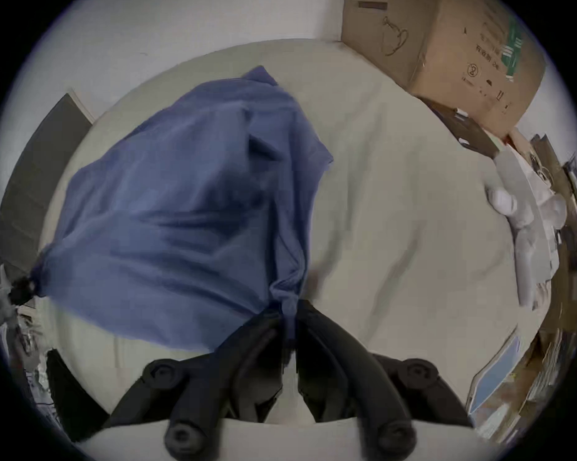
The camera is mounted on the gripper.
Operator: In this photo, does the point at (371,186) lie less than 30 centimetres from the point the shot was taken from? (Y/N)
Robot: Y
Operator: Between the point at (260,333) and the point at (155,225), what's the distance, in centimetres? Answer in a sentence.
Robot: The point at (260,333) and the point at (155,225) are 15.1 centimetres apart.
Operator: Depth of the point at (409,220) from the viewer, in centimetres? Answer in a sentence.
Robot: Looking through the camera, the point at (409,220) is about 14.4 centimetres away.
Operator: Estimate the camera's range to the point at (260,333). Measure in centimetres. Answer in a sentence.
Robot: In this image, the depth of the point at (260,333) is roughly 7.1 centimetres.
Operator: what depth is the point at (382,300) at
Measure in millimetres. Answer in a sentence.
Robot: The estimated depth of the point at (382,300) from the camera is 122 millimetres.
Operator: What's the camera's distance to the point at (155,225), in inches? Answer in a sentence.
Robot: The point at (155,225) has a depth from the camera of 5.7 inches.
